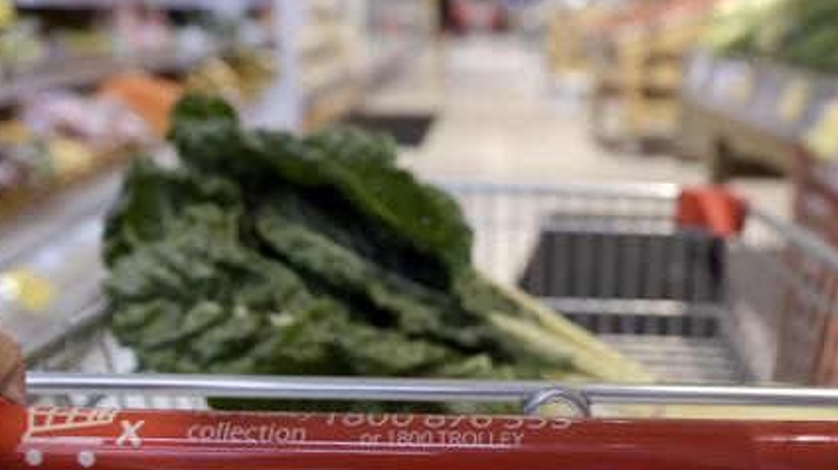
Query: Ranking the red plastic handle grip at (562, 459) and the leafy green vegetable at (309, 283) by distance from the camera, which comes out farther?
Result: leafy green vegetable
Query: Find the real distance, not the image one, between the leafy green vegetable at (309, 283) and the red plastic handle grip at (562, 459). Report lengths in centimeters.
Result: 33.6
